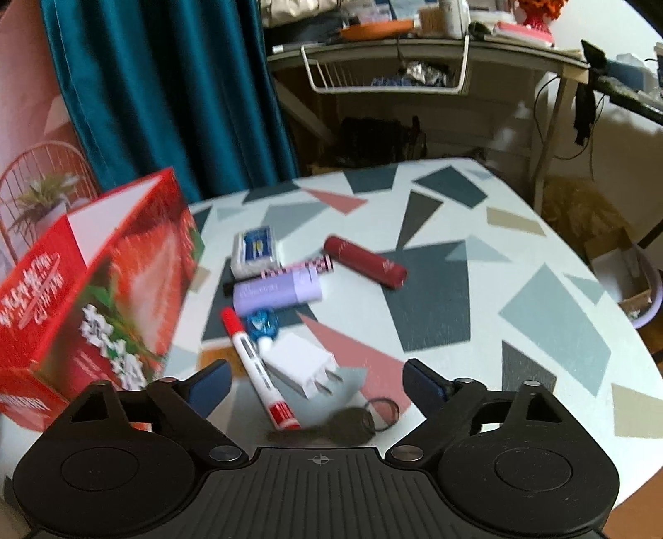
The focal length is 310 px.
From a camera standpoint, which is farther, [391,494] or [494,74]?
[494,74]

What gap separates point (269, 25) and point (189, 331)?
743 millimetres

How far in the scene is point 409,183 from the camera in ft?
1.581

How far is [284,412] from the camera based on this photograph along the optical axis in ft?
0.721

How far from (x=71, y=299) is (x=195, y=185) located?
49.6 centimetres

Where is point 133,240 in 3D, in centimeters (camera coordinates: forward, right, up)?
(25.8, -17.5, 4.9)

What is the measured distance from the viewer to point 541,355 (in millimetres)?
218

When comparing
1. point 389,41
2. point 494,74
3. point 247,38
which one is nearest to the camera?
point 389,41

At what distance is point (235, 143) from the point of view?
0.585 meters

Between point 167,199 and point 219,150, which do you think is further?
point 219,150

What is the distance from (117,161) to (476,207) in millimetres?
675

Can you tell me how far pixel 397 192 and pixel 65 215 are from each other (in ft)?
1.782

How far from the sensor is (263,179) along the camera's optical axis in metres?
0.728

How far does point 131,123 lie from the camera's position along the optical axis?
17.97 inches

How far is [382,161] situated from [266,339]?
0.790 metres

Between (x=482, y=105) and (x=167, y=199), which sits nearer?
(x=167, y=199)

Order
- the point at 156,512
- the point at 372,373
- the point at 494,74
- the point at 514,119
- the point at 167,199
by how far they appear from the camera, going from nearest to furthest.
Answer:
the point at 156,512
the point at 372,373
the point at 167,199
the point at 494,74
the point at 514,119

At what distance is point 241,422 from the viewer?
0.767ft

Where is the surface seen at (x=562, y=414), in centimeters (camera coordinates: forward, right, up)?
(6.1, 6.8, -3.4)

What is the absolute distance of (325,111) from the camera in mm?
1002

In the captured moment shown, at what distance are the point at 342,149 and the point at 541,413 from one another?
39.58 inches

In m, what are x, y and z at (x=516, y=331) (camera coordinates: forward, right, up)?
(0.243, 0.184, -0.037)

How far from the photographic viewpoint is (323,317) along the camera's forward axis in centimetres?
30.3
